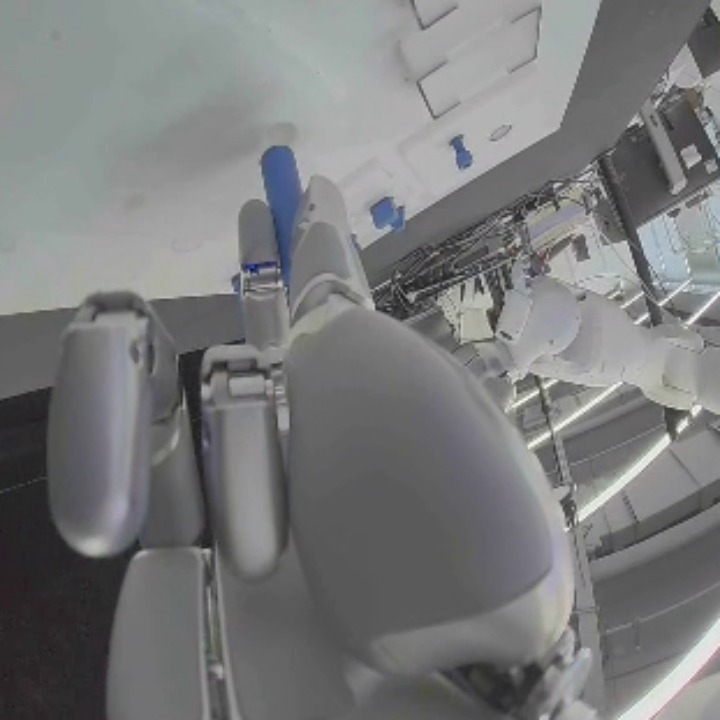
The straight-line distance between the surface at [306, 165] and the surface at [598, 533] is 3578 mm.
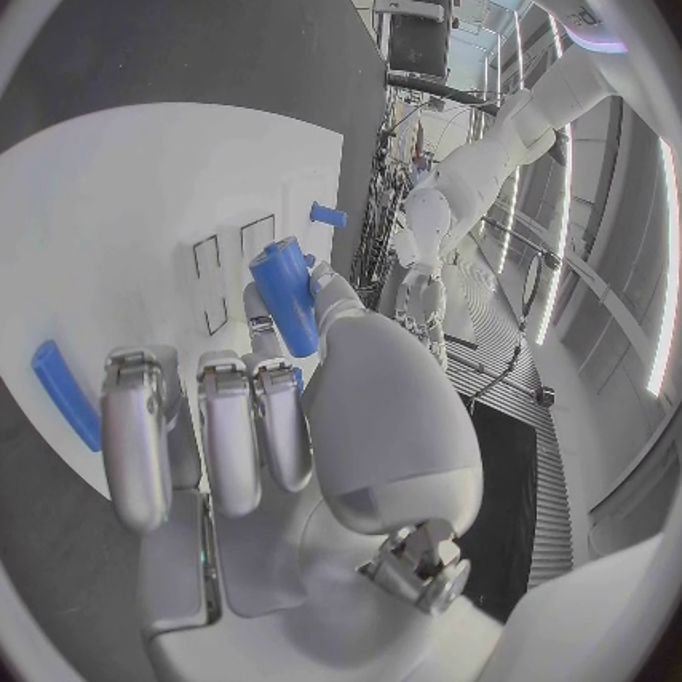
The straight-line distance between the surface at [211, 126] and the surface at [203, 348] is 124 mm.
